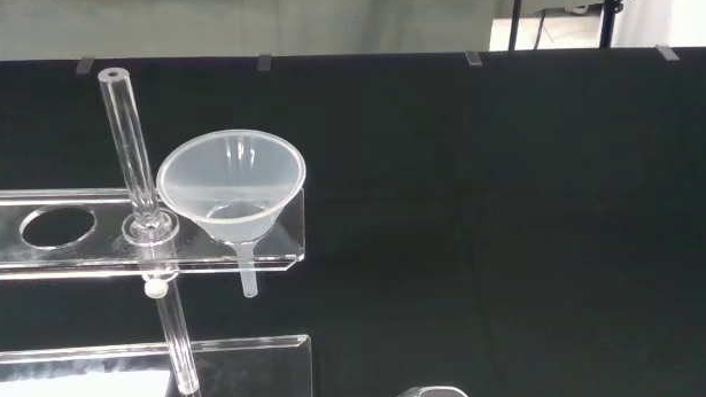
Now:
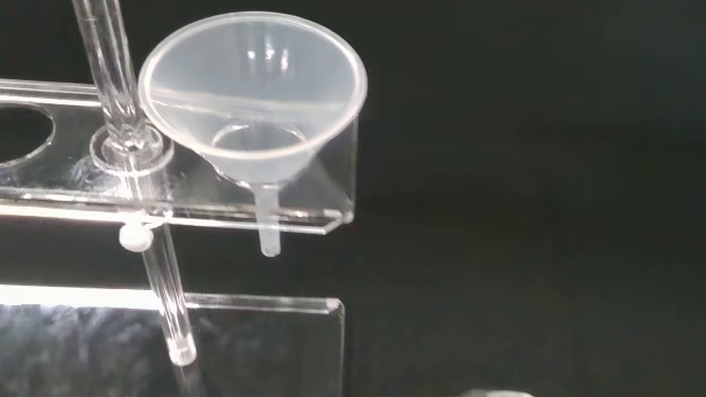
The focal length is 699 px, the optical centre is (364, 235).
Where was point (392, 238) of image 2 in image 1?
[344, 285]
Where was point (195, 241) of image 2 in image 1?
[190, 301]
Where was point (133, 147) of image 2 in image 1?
[151, 227]
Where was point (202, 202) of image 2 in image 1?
[202, 257]
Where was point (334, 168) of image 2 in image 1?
[289, 227]
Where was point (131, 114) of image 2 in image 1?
[150, 204]
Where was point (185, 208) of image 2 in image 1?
[191, 261]
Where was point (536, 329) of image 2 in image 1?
[460, 343]
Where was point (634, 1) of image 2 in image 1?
[528, 85]
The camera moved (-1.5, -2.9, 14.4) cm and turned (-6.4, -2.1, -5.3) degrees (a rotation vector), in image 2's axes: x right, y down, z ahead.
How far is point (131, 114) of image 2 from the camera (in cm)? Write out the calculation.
Same point in image 1: (150, 204)
Lens distortion: small
Corrected for the turn = (150, 204) rotated by (6.4, 2.1, 5.3) degrees = (183, 107)
Parallax in x = 183 - 131 = 52 px
Pixels from centre = 183 - 364 = -181 px
Depth = (focal length · move right - pixels from centre · move ahead) / parallax = (699 · (-1.5) - (-181) · 14.4) / 52 = (-1048.5 - (-2606.4)) / 52 = 1557.9 / 52 = 30.0 cm
